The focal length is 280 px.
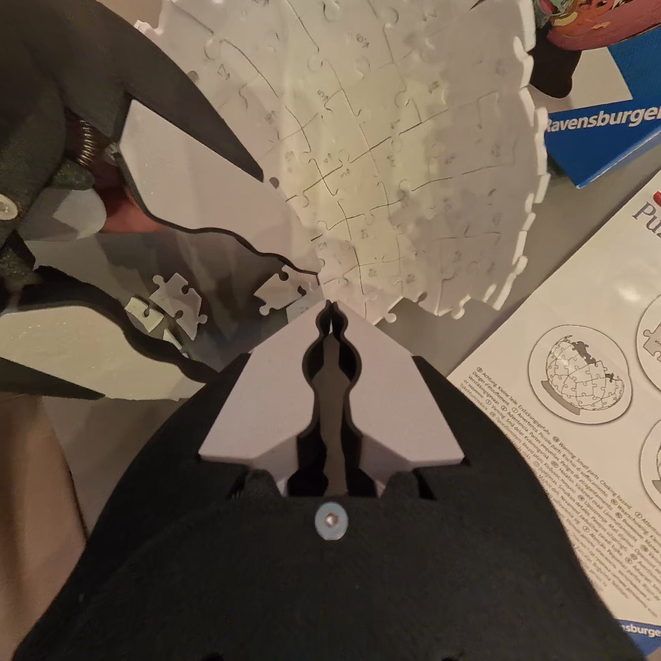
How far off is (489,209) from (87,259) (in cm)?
23.2

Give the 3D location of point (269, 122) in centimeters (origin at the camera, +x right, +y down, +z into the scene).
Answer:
(-2.7, -9.4, 12.5)

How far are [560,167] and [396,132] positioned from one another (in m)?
0.097

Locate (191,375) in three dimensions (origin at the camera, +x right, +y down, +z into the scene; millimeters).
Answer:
(-62, 20, 124)

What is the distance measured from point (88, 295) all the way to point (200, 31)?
99mm

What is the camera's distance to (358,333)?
107mm

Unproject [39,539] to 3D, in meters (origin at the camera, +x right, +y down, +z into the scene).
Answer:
(-0.188, 0.135, 0.179)

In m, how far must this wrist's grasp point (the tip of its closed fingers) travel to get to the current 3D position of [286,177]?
0.069

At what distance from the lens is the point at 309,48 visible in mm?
105

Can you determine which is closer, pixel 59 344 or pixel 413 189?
pixel 59 344

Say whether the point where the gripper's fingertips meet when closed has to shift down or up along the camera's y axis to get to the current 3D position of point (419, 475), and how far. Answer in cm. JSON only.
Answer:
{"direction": "down", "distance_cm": 4.7}

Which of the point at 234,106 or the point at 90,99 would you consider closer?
the point at 90,99

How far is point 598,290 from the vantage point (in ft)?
0.486

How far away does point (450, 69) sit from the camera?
0.299 ft

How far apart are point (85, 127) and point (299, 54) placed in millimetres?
82

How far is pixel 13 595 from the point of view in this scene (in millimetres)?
168

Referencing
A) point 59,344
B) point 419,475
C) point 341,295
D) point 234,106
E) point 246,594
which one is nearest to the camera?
point 246,594

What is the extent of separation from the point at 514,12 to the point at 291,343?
4.33 inches

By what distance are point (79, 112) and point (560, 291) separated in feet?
0.678

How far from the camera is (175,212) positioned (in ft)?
0.296

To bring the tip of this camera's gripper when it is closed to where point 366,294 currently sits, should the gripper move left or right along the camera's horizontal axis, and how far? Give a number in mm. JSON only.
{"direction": "right", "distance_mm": 20}

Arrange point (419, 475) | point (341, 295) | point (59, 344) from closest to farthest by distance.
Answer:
1. point (419, 475)
2. point (59, 344)
3. point (341, 295)

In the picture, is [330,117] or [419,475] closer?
[419,475]

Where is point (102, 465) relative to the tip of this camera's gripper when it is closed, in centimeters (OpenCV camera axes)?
(-13.8, 9.6, 1.5)

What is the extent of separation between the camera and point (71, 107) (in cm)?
6.8

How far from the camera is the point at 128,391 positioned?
110 millimetres

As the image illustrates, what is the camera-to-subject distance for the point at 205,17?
0.094 meters
